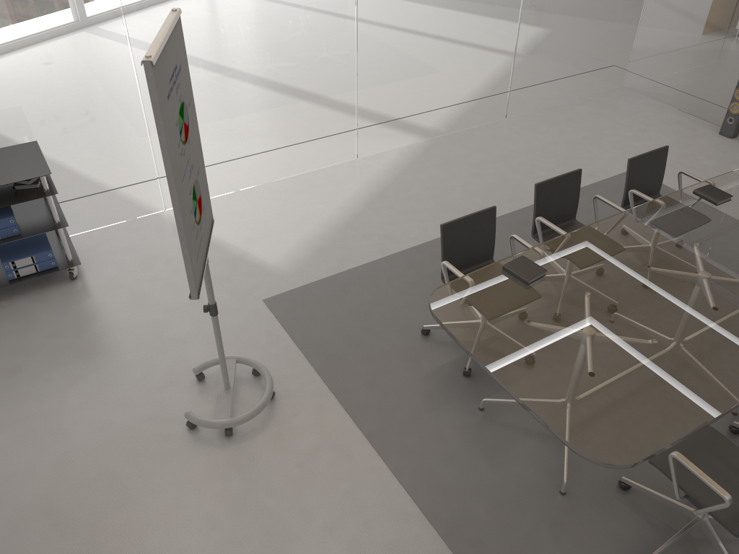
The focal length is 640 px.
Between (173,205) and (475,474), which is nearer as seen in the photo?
(173,205)

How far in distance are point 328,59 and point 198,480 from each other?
12.0ft

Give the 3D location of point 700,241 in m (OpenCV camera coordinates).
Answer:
(1.96, -0.21, 3.79)

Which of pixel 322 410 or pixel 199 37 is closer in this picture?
pixel 322 410

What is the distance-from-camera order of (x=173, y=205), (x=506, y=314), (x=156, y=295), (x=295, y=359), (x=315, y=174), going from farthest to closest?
(x=315, y=174) → (x=156, y=295) → (x=295, y=359) → (x=506, y=314) → (x=173, y=205)

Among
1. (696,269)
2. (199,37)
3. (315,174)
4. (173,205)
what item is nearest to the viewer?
(173,205)

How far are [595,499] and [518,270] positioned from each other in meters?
1.23

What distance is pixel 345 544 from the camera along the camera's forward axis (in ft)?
9.91

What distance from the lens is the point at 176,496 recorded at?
3.22 metres

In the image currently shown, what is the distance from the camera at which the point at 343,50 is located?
5474 millimetres

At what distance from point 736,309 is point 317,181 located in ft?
11.8

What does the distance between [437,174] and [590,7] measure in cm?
268

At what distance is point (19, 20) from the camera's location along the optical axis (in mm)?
4126

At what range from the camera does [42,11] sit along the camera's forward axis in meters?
4.16

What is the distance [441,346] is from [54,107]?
3.17 m

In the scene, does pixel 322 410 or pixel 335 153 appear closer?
pixel 322 410

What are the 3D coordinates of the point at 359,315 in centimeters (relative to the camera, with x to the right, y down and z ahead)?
(-7, 26, 433)

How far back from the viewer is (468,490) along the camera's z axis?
3.26m

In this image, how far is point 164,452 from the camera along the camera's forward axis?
343 centimetres

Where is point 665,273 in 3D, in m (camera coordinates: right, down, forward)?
(1.63, -0.02, 3.54)

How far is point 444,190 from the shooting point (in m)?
5.71

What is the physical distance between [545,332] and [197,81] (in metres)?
3.36

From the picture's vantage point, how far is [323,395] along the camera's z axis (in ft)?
12.3
